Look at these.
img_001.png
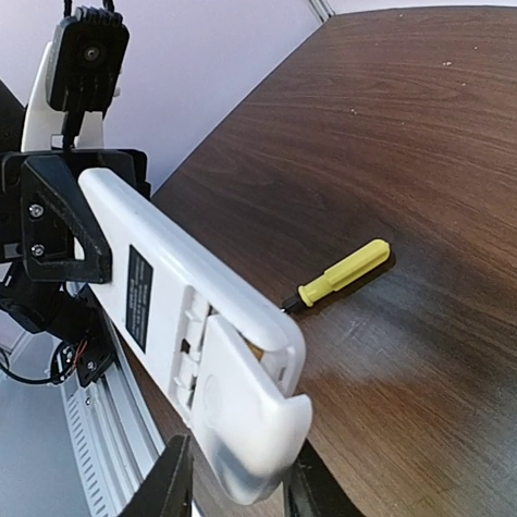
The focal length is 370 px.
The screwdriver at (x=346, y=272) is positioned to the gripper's right.
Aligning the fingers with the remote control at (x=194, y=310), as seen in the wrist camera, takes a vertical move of 3.2 centimetres up.
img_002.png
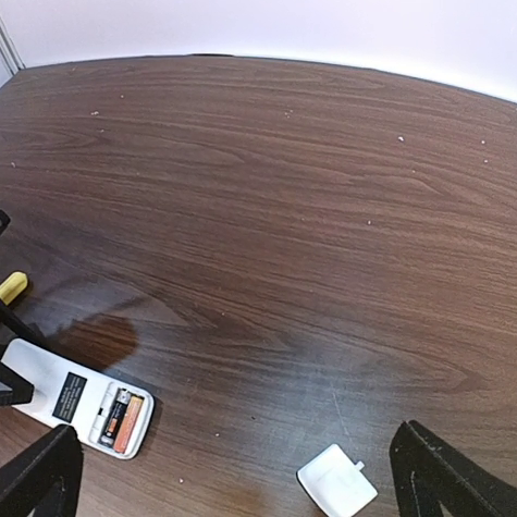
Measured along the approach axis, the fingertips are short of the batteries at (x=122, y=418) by 10.7 centimetres.
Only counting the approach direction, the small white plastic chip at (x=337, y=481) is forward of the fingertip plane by 6.5 centimetres.
